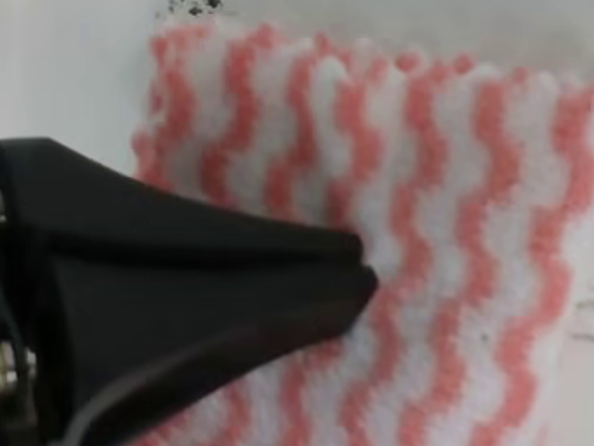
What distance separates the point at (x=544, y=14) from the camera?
It's about 21.5 cm away.
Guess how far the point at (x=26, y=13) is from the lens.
Around 25.2 cm.
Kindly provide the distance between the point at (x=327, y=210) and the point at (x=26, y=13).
Close to 9.9 cm.
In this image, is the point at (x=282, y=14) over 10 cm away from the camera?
yes
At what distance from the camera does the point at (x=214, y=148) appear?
Maybe 21.0 cm.
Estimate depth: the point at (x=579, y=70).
It's 21.2 cm away.
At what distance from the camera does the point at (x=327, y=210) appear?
Around 20.1 cm.
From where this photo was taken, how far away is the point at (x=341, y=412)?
It's 20.2 cm away.
